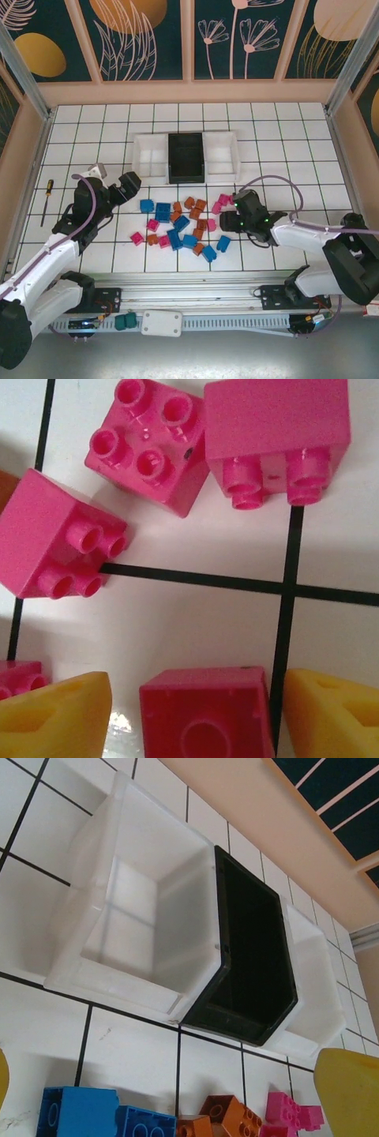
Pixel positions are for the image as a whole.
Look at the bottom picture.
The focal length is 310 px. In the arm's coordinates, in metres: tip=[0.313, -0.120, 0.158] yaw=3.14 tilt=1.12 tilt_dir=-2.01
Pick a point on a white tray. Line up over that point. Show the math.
White tray: at (140, 987)
Where the gripper would land: (0, 1089)
Error right in the picture ≈ 0.074 m
Error up in the picture ≈ 0.074 m
Picture right, in the arm's axes = (cos(yaw), sin(yaw)) = (cos(3.14), sin(3.14)) = (-1.000, 0.002)
Picture up, in the arm's axes = (-sin(yaw), cos(yaw)) = (-0.002, -1.000)
Move = error right * picture right + error up * picture up = 0.074 * (-1.000, 0.002) + 0.074 * (-0.002, -1.000) = (-0.074, -0.074) m
Goal = tip + move = (0.313, -0.120) + (-0.074, -0.074) = (0.239, -0.194) m
Distance to move = sqrt((-0.074)^2 + (-0.074)^2) = 0.105 m
Lined up already (within 0.02 m)? 0.105 >= 0.02, so no
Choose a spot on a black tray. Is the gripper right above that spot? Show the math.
Black tray: at (245, 1026)
Where the gripper would land: (0, 1089)
Error right in the picture ≈ 0.206 m
Error up in the picture ≈ 0.065 m
Picture right, in the arm's axes = (cos(yaw), sin(yaw)) = (cos(3.14), sin(3.14)) = (-1.000, 0.002)
Picture up, in the arm's axes = (-sin(yaw), cos(yaw)) = (-0.002, -1.000)
Move = error right * picture right + error up * picture up = 0.206 * (-1.000, 0.002) + 0.065 * (-0.002, -1.000) = (-0.206, -0.065) m
Goal = tip + move = (0.313, -0.120) + (-0.206, -0.065) = (0.107, -0.185) m
Distance to move = sqrt((-0.206)^2 + (-0.065)^2) = 0.216 m
Lined up (within 0.02 m)? 0.216 >= 0.02, so no
